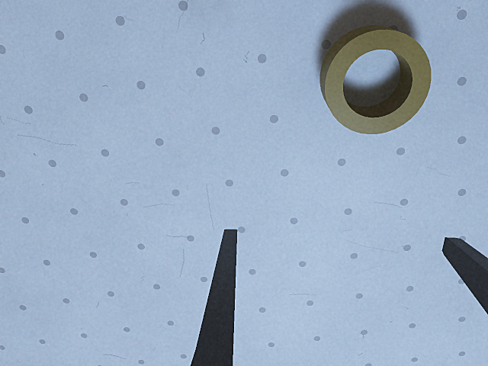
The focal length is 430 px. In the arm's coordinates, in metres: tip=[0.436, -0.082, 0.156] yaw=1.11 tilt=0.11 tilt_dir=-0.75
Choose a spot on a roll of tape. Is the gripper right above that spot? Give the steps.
Roll of tape: at (401, 97)
Spot straight below the gripper: (307, 132)
Error right in the image ≈ 0.041 m
Error up in the image ≈ 0.025 m
Image right, in the arm's axes = (cos(yaw), sin(yaw)) = (cos(1.11), sin(1.11)) = (0.445, 0.896)
Image up, in the arm's axes = (-sin(yaw), cos(yaw)) = (-0.896, 0.445)
Move = error right × image right + error up × image up = 0.041 × (0.445, 0.896) + 0.025 × (-0.896, 0.445) = (-0.004, 0.048) m
New position = tip + move = (0.436, -0.082) + (-0.004, 0.048) = (0.432, -0.034) m
Distance to move = √((-0.004)² + 0.048²) = 0.048 m
Lined up (within 0.02 m)? 0.048 ≥ 0.02, so no
